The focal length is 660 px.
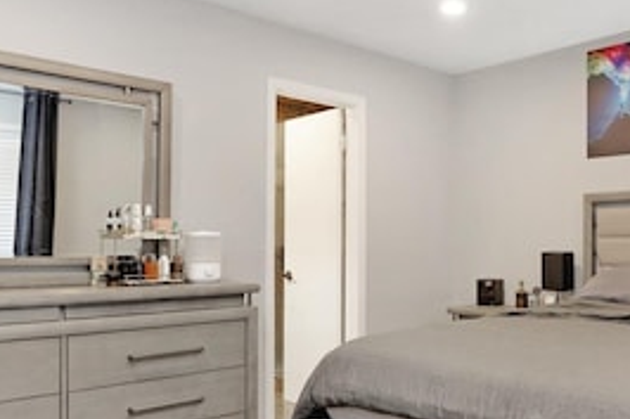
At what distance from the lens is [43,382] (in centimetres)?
260

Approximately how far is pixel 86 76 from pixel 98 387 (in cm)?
140

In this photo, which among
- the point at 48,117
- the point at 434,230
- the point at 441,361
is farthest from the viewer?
the point at 434,230

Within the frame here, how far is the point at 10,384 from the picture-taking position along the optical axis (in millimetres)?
2532

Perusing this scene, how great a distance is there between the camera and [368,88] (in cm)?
427

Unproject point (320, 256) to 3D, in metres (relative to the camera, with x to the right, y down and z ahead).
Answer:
(0.07, 0.33, 4.49)

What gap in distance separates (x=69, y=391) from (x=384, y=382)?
4.22ft

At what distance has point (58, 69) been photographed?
3124 mm

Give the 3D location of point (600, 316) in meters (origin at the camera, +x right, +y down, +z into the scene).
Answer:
(1.27, 0.47, 2.76)

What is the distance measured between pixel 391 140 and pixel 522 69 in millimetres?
1015

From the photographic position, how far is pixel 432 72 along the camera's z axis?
4.67 m

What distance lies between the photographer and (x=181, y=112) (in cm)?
349

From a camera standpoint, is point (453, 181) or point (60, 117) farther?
point (453, 181)

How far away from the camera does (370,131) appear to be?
429 centimetres

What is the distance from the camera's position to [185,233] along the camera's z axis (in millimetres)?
3451

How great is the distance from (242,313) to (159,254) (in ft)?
1.87

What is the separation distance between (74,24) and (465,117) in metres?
2.67

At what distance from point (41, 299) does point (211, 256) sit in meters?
0.89

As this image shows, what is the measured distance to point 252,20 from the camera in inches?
148

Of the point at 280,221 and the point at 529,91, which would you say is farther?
the point at 280,221

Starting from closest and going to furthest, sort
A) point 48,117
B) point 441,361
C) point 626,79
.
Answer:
point 441,361 → point 48,117 → point 626,79

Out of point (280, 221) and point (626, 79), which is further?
point (280, 221)

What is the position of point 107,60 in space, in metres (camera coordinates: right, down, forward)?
(-0.94, -0.70, 3.30)
